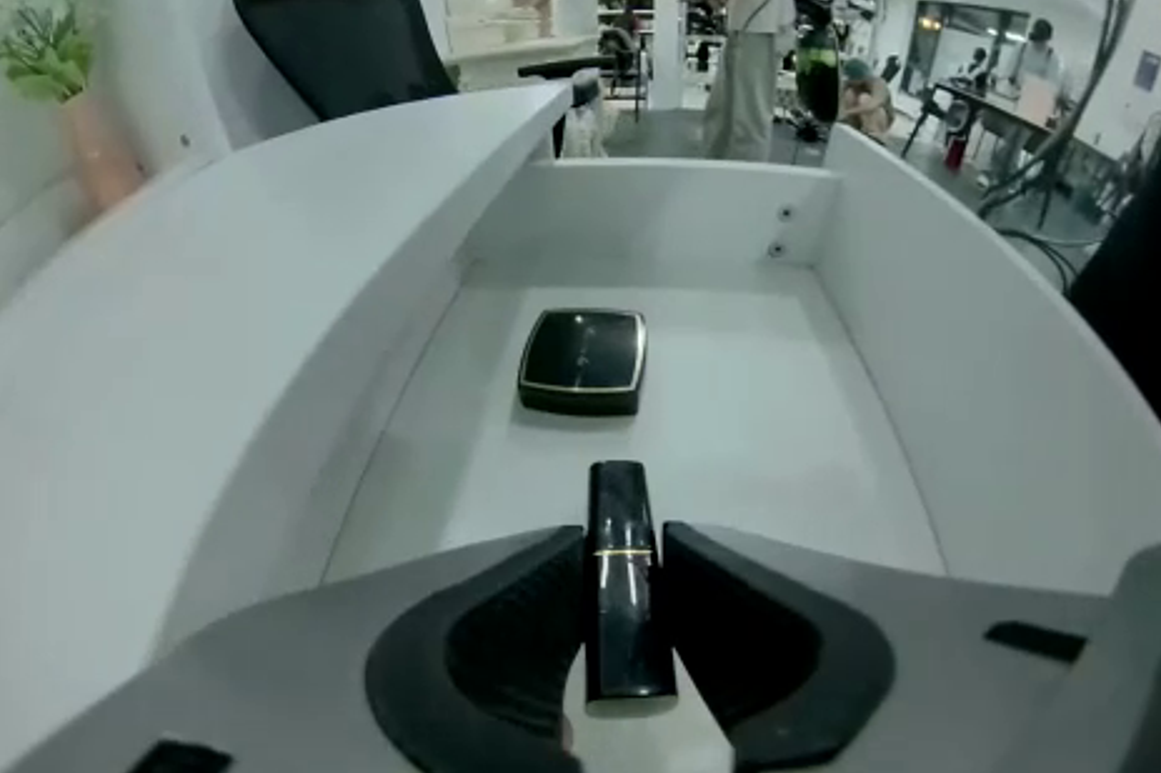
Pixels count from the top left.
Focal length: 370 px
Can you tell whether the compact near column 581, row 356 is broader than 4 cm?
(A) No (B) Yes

B

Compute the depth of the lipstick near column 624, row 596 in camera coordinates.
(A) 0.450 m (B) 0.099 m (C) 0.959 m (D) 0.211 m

B

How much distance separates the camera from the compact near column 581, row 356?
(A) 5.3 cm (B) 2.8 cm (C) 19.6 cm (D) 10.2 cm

C

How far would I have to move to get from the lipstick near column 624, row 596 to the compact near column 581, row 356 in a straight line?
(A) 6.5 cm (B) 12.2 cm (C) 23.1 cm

B

